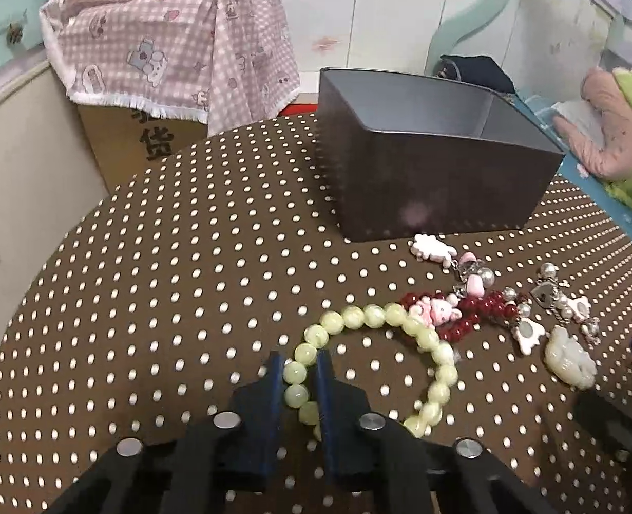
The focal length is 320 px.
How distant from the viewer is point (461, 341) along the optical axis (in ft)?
0.459

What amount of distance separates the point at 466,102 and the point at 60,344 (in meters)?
0.315

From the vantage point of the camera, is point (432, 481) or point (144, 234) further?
point (144, 234)

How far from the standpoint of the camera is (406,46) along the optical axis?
1.205 metres

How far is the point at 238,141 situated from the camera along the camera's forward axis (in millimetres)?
241

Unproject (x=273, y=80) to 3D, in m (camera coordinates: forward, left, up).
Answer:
(1.004, 0.142, 0.633)

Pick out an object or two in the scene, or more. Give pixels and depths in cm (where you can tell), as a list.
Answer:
- tangled red bracelet [470, 314]
- box [429, 183]: 15.1 cm
- green bead bracelet [372, 319]

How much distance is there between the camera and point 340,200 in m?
0.168

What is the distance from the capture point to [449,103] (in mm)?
211

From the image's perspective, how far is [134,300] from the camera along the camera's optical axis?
141mm

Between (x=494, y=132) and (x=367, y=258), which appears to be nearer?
(x=367, y=258)

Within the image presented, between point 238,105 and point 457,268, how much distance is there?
61.6 cm

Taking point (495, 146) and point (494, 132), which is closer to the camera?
point (495, 146)

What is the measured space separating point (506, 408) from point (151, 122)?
87.7 cm

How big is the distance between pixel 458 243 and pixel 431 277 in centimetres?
3.7

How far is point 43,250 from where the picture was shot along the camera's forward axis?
0.551 metres

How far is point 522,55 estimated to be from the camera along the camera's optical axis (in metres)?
1.146

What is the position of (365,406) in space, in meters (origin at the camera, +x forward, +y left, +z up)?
(0.083, -0.015, -0.043)
